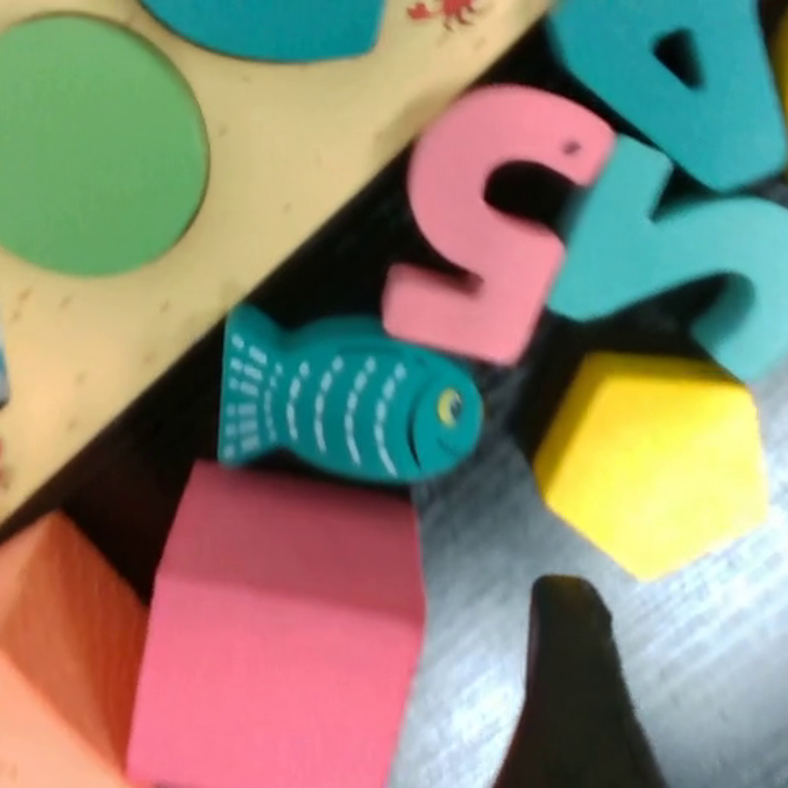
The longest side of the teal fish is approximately 3.9 centimetres.
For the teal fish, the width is 2.4 centimetres.
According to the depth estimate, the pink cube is 13.4 centimetres from the camera.
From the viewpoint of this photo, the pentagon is 15.3 centimetres away.
